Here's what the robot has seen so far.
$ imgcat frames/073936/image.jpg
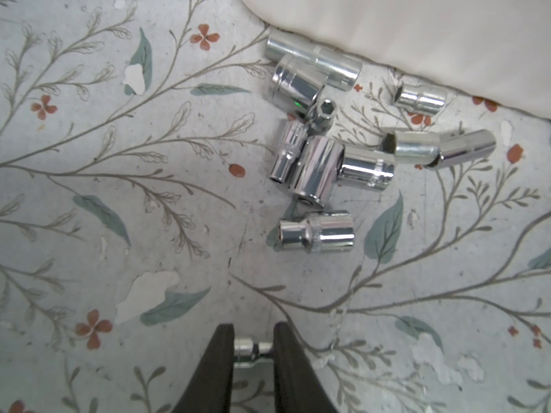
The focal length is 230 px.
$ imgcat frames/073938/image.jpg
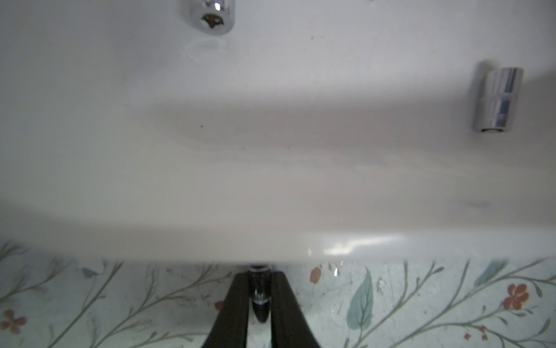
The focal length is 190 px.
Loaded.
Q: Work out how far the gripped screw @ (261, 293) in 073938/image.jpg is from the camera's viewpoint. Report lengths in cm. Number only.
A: 8.0
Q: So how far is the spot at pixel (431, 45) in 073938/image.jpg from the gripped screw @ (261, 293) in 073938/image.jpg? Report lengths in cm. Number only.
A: 12.3
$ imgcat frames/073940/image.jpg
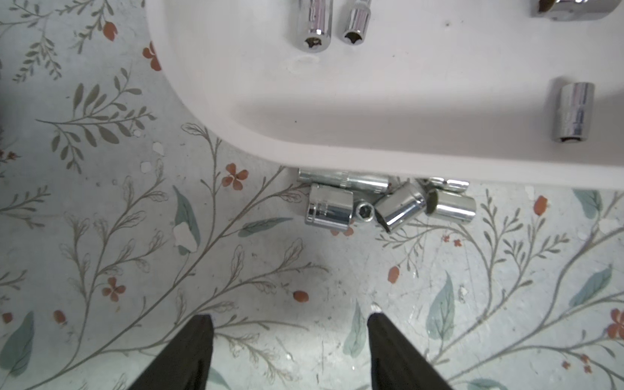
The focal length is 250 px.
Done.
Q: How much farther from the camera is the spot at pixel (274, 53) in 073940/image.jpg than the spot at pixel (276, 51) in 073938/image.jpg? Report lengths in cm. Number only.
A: 4.9
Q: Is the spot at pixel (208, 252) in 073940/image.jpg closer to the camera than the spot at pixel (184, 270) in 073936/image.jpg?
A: No.
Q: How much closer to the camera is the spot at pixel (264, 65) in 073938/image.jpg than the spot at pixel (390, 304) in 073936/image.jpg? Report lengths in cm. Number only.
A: 2.1
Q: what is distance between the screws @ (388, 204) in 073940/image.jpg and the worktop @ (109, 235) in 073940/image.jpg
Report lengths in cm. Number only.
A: 15.2
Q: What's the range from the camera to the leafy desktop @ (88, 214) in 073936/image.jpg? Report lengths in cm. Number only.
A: 10.2
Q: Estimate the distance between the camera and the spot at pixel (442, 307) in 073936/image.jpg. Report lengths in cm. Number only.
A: 10.6
